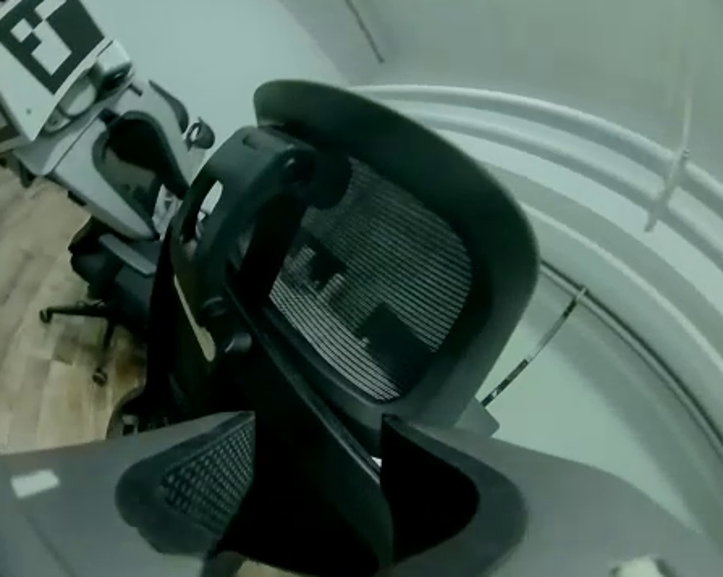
camera range gap the surface at (209, 91) over the surface at (511, 366):
0.349 m
measured depth of the surface at (122, 133):
0.123 m
front-most of the surface at (110, 194), the surface at (545, 336):
the surface at (110, 194)
sensor-to-surface at (521, 409) distance:
1.010 m
the surface at (110, 194) to the surface at (122, 133) dist:
0.060 m
depth at the surface at (532, 442):
0.922 m
